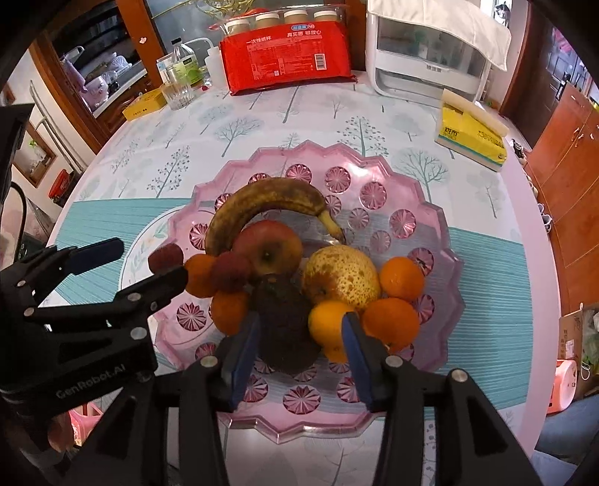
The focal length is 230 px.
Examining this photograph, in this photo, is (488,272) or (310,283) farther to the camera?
(488,272)

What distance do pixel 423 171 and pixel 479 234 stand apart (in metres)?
0.122

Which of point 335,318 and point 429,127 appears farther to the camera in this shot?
point 429,127

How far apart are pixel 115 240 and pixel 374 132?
38.2cm

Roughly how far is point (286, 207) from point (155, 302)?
15.6 centimetres

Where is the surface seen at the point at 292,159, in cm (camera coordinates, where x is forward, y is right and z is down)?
(24.1, -0.8, -9.3)

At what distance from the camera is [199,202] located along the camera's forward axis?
0.223 m

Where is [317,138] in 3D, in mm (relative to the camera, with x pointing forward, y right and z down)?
(340, 28, -167)

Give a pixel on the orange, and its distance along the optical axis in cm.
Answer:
[329, 325], 14.4 cm

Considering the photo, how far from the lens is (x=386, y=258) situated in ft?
0.702

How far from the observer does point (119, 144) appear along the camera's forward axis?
0.468 meters

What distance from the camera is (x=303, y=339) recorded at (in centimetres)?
15.1

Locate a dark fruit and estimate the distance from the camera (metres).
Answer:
(285, 329), 0.152 metres

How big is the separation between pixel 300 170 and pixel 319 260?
0.115 metres

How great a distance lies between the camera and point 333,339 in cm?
14.5

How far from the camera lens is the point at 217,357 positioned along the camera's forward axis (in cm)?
7.8

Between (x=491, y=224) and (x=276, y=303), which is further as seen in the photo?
(x=491, y=224)

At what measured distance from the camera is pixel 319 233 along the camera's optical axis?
24.0cm

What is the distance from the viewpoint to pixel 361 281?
0.166 m
